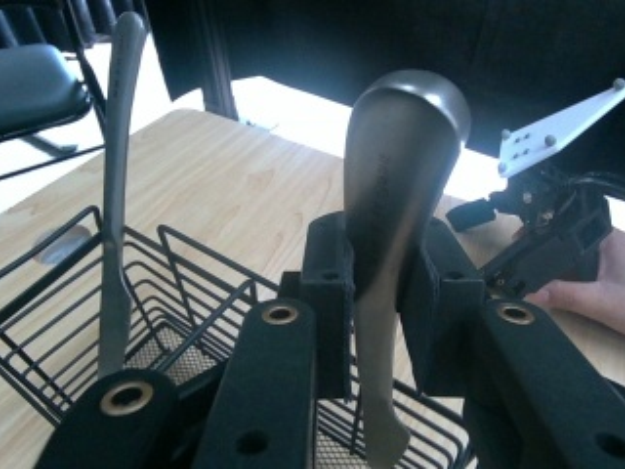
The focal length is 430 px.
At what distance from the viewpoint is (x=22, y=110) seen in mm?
890

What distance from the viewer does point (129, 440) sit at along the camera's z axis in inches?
1.99

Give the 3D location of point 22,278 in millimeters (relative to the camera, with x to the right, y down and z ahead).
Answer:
(-243, 37, 367)

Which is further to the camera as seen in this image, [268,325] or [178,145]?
[178,145]

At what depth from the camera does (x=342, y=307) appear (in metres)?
0.078

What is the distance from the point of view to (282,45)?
143.9 centimetres

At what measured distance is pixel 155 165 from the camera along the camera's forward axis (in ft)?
1.565

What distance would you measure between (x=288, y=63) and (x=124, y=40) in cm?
137.5

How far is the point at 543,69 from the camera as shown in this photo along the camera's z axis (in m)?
1.004

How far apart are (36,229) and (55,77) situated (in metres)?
0.735

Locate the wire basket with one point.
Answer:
(38,331)

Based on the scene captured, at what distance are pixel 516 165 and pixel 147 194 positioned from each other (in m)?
0.348

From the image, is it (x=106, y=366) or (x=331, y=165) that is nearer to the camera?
(x=106, y=366)

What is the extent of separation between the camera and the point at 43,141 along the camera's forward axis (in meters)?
1.540

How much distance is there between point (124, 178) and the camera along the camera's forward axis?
211 mm

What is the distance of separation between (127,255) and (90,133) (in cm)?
139.6

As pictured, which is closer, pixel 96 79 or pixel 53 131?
pixel 96 79

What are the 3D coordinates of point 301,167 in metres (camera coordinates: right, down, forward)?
(-0.011, -0.075, 0.475)
